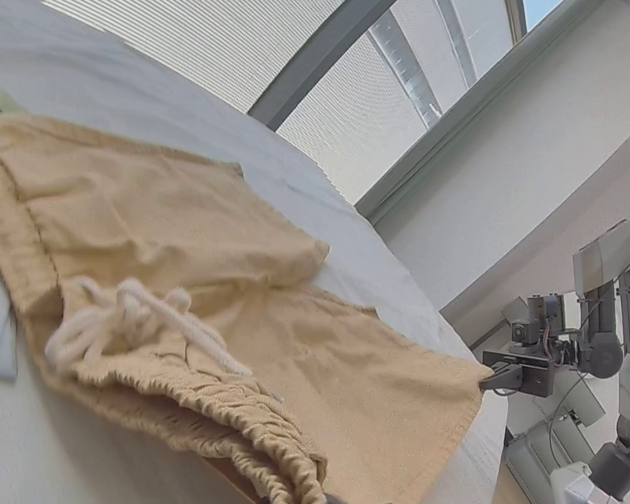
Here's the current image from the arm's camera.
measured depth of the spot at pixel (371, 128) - 1.9 metres.
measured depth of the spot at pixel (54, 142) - 0.2 metres.
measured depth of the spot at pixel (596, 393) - 1.8 metres.
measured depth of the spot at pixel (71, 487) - 0.1 metres.
